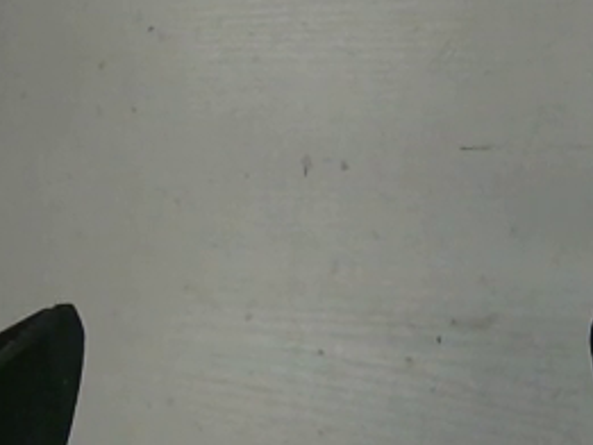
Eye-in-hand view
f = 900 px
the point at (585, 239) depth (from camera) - 279mm
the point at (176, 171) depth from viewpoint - 351mm
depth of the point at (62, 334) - 142mm
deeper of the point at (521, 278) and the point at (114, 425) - The point at (114, 425)
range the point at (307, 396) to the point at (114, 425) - 94mm
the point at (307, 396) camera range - 333mm
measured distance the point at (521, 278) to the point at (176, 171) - 140mm
